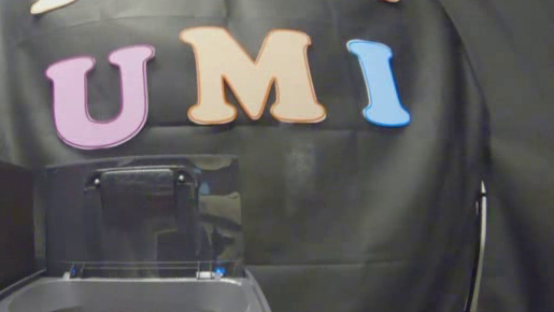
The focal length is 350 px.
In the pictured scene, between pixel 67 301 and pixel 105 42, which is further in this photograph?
pixel 105 42

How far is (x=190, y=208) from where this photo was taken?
20.81 inches

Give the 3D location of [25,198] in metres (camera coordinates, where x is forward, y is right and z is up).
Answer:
(0.456, -0.397, -0.063)

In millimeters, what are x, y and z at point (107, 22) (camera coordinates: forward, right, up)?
(810, -405, 436)

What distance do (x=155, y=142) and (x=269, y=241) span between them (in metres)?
0.356

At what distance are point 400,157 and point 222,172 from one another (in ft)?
1.725

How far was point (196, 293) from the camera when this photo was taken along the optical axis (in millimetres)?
470

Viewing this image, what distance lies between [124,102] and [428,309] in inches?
39.14

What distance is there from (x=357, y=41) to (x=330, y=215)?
0.550 metres

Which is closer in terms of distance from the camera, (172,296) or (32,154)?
(172,296)

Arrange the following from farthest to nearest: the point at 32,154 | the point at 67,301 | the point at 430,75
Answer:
the point at 430,75 > the point at 32,154 > the point at 67,301

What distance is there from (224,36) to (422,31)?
0.650m

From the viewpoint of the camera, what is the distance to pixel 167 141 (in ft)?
2.476

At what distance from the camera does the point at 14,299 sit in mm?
315

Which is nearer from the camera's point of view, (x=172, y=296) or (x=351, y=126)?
(x=172, y=296)

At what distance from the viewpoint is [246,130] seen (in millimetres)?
801

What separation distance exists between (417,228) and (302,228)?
325mm

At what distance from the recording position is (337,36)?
3.044 ft

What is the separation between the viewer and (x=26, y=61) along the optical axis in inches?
29.38

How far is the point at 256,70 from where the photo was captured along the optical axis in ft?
2.749

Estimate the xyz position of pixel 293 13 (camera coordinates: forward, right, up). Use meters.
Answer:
(0.919, 0.076, 0.455)

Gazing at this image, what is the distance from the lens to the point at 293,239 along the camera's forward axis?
2.528 feet

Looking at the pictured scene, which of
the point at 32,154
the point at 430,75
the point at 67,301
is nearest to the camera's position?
the point at 67,301
